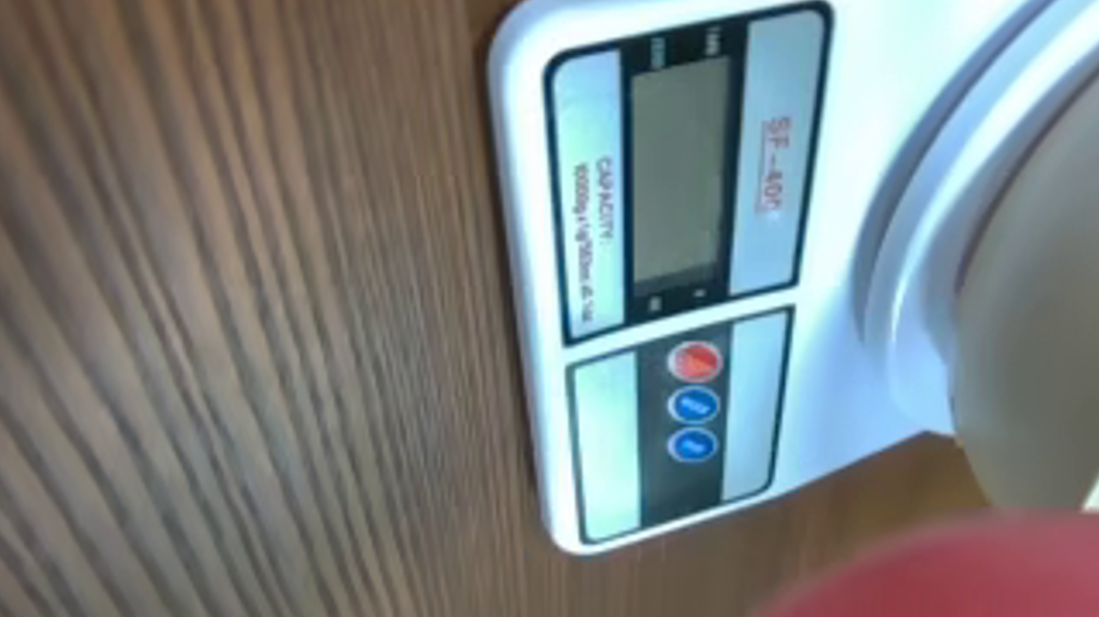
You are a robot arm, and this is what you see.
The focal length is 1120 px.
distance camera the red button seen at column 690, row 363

Roughly 25.9 centimetres.

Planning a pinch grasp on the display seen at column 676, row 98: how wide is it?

Roughly 1.8 centimetres.

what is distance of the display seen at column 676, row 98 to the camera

Roughly 20.5 centimetres.

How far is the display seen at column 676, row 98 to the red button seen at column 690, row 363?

Roughly 7.0 centimetres.

